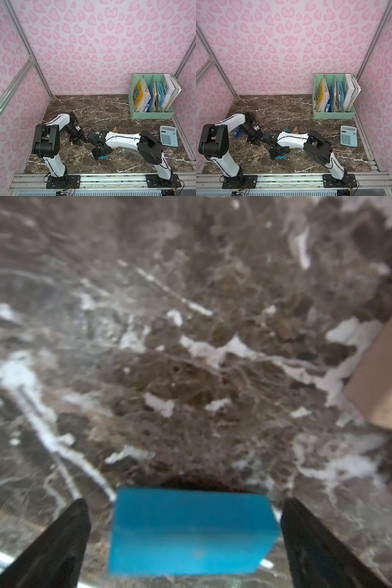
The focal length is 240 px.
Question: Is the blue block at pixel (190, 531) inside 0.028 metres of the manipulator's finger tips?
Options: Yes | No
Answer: Yes

